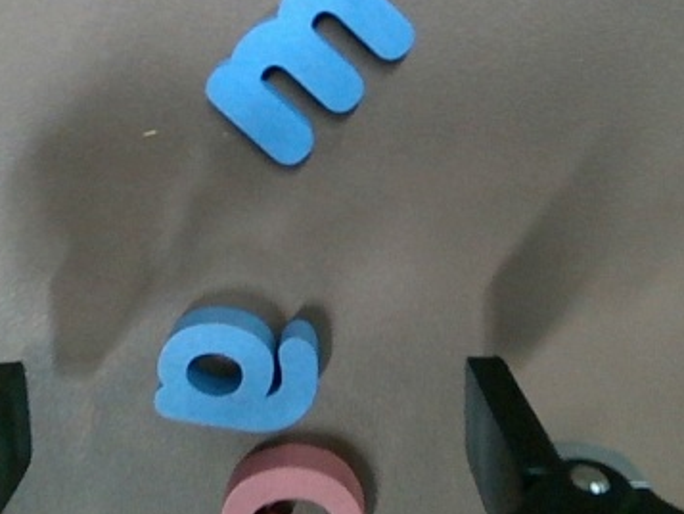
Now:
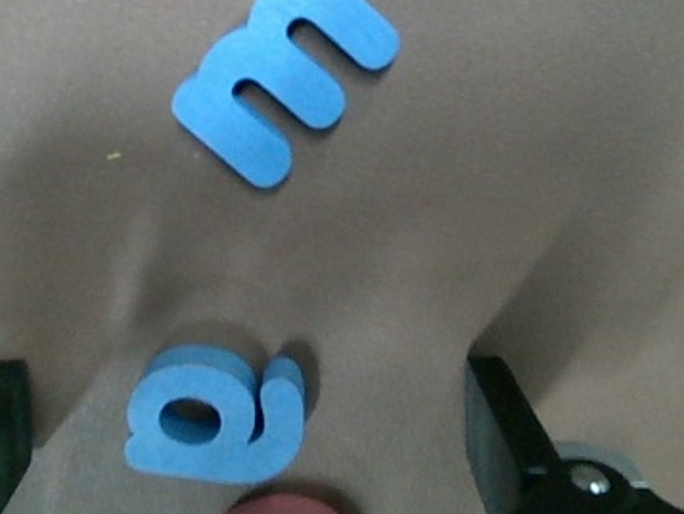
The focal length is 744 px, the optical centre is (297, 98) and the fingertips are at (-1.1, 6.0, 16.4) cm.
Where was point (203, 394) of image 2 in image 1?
[226, 351]
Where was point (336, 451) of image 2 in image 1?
[345, 405]
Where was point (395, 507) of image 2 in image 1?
[398, 457]
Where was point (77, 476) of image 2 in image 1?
[109, 423]
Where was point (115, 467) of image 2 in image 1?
[144, 415]
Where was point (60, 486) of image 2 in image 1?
[93, 432]
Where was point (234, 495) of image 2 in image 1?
[252, 442]
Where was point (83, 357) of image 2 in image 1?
[117, 315]
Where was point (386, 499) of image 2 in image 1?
[389, 450]
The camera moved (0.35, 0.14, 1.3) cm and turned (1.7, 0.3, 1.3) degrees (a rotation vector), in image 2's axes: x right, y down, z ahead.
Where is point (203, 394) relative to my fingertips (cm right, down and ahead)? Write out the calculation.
Match in image 1: (226, 351)
Lens distortion: small
With the camera's turn undone = (226, 351) rotated by (-1.7, -0.3, -1.3) degrees = (227, 378)
Shift in x = 227 - 203 = 24 px
Pixels from centre = 227 - 297 = -70 px
Depth = (focal length × move right - pixels from centre × move ahead) / shift = (744 × 0.35 - (-70) × 1.3) / 24 = (260.4 - (-91)) / 24 = 351.4 / 24 = 14.6 cm
Right of the camera = (x - centre x) × depth / focal length = (203 - 297) × 14.6 / 744 = -1.8 cm
Down from the camera = (y - centre y) × depth / focal length = (394 - 98) × 14.6 / 744 = 5.8 cm
From the fingertips = (right, down, depth) - fingertips = (-1.8, 5.8, 14.6) - (-1.1, 6.0, 16.4) = (-0.7, -0.2, -1.8) cm
Would closing now pinch that exact spot? yes
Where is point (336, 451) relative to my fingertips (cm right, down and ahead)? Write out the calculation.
Match in image 1: (345, 405)
Lens distortion: small
With the camera's turn undone = (345, 405) rotated by (-1.7, -0.3, -1.3) degrees = (349, 430)
Shift in y = 430 - 451 = -21 px
Pixels from centre = 430 - 98 = 332 px
Depth = (focal length × move down - pixels from centre × move ahead) / shift = (744 × 0.14 - 332 × 1.3) / (-21) = (104.16 - 431.6) / (-21) = -327.44 / (-21) = 15.6 cm
Right of the camera = (x - centre x) × depth / focal length = (336 - 297) × 15.6 / 744 = 0.8 cm
Down from the camera = (y - centre y) × depth / focal length = (451 - 98) × 15.6 / 744 = 7.4 cm
From the fingertips = (right, down, depth) - fingertips = (0.8, 7.4, 15.6) - (-1.1, 6.0, 16.4) = (1.9, 1.4, -0.8) cm
Would closing now pinch that exact spot? maybe
